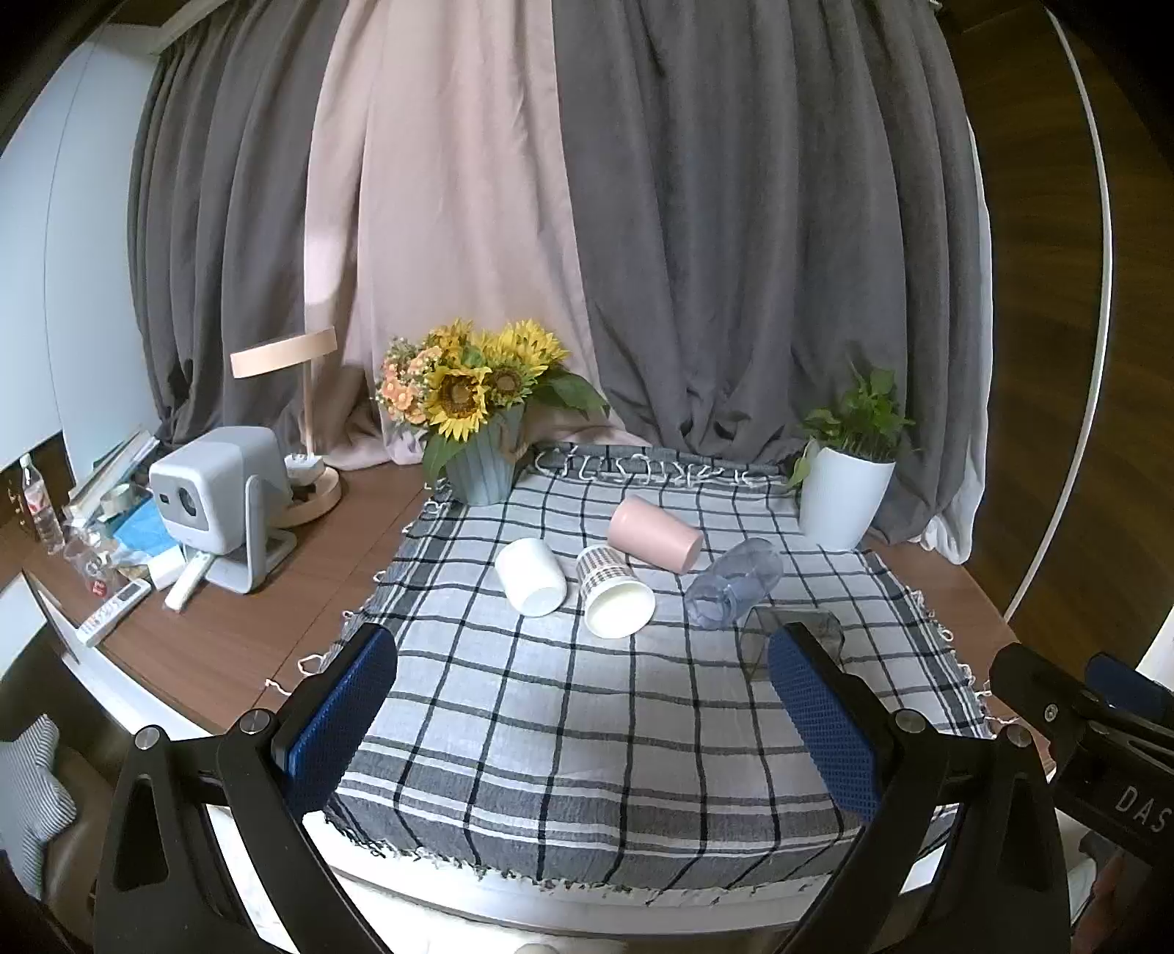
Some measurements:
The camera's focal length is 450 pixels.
Q1. The checked cloth is how far from the camera?
A: 17.0 centimeters
B: 32.8 centimeters
A1. B

Q2. Determine whether the white cup at pixel [532, 577] is narrower than 8.4 centimeters.
A: No
B: Yes
A2. B

Q3. When you look at this photo, can you tell me which of the two, the lamp or the white cup at pixel [532, 577], is positioned farther away from the camera that took it?
A: the lamp
B: the white cup
A3. A

